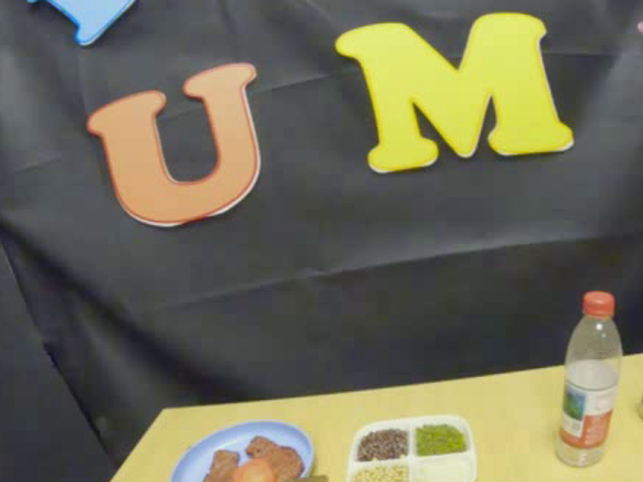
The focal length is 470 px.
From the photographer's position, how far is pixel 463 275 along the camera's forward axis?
31.51 inches

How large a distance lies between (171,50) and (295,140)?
322 mm

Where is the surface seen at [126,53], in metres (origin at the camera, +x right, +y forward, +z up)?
(-0.364, 0.788, 0.446)

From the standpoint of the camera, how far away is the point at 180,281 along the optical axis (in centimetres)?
84.7

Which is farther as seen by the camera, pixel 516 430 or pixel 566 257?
pixel 566 257

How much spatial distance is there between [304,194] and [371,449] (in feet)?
1.589

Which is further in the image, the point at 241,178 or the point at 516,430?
the point at 241,178

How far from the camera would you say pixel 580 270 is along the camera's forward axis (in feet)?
2.534

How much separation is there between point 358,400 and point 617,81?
0.825 m

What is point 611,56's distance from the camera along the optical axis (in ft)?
2.259

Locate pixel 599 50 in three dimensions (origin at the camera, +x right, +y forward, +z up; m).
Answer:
(0.492, 0.691, 0.453)

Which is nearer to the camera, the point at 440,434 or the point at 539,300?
the point at 440,434

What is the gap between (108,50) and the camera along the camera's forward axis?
78.9cm

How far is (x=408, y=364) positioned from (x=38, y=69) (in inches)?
40.81

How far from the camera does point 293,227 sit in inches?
32.25

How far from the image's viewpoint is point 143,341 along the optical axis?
870 mm

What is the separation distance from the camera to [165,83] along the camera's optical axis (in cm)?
79.4

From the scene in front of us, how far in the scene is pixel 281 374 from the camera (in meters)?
0.859

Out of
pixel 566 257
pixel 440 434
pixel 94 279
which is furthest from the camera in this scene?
pixel 94 279

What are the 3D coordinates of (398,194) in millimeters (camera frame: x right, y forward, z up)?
(128, 797, 94)

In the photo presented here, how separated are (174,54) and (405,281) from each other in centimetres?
64.3

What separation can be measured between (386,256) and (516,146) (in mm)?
324

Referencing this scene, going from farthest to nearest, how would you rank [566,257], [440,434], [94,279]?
1. [94,279]
2. [566,257]
3. [440,434]
